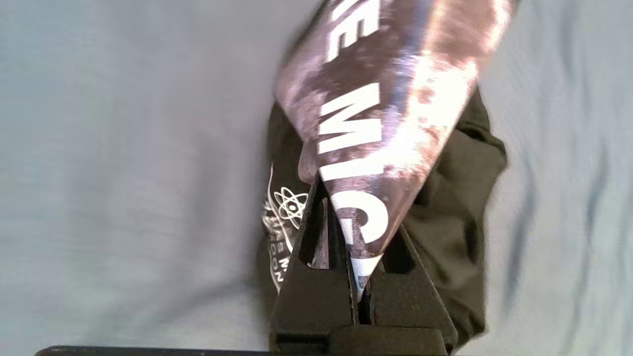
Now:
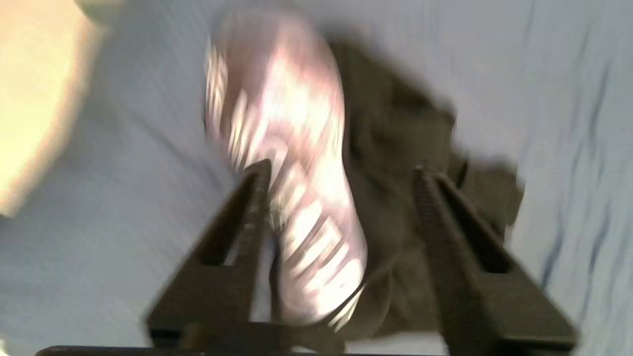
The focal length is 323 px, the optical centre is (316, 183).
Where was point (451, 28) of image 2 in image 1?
out of view
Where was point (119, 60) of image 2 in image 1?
out of view
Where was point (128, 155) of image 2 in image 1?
out of view
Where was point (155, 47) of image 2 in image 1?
out of view
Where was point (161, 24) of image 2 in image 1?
out of view
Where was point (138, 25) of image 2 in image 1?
out of view
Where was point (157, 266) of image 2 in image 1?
out of view
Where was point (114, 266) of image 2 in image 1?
out of view
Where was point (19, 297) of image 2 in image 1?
out of view
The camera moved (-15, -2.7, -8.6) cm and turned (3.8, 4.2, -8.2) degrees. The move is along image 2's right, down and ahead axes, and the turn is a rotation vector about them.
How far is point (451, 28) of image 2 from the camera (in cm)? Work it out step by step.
Same point in image 1: out of view, so can't triangulate
Depth ≈ 35.0 cm
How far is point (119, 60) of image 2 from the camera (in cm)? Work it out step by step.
Same point in image 1: out of view, so can't triangulate
Depth ≈ 22.2 cm
